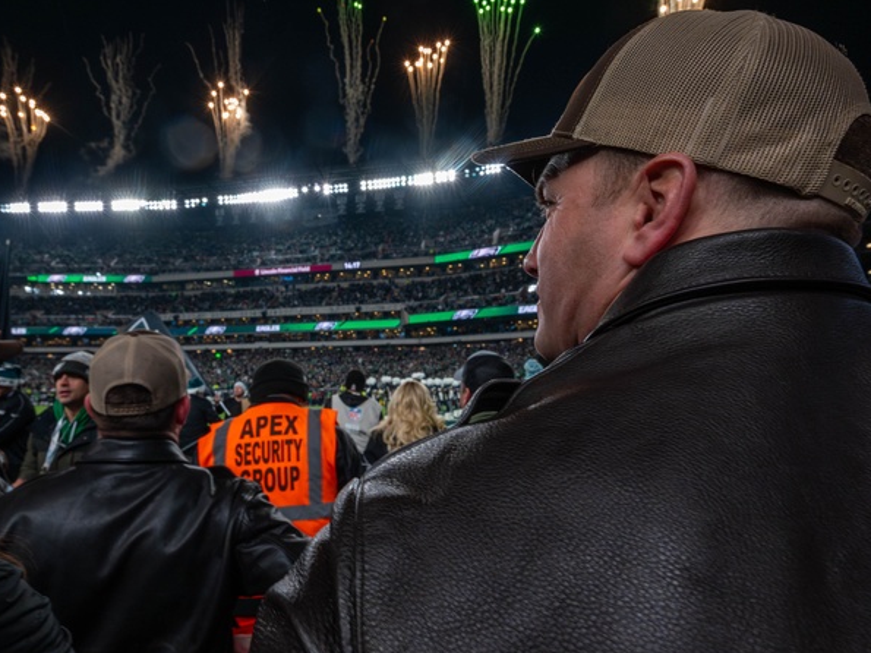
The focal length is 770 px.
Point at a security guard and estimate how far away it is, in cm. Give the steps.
Pixel: (286, 447)
Opposite edges: (252, 378), (333, 510)
Apparent span = √((333 − 252)² + (510 − 378)²) = 155 px
True span ≈ 43.7 cm
Depth = focal length × true span / apparent span = 770 × 43.7 / 155 = 217.1 cm
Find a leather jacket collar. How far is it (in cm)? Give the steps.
Pixel: (739, 270)
Opposite edges: (608, 308), (854, 255)
Apparent span = √((854 − 608)² + (308 − 255)²) = 252 px
True span ≈ 17.8 cm
Depth = focal length × true span / apparent span = 770 × 17.8 / 252 = 54.4 cm
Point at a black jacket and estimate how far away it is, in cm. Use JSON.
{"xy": [148, 587], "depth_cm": 118.1}
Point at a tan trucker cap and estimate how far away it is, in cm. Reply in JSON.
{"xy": [718, 104], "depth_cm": 58.9}
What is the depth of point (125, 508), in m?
1.20
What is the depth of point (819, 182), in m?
0.58
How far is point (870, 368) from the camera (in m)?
0.49
